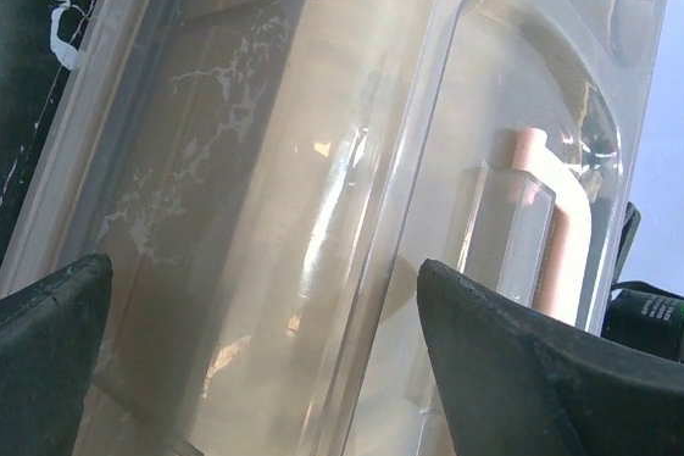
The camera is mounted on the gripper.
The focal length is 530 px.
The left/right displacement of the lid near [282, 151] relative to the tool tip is 0.5 cm to the right.
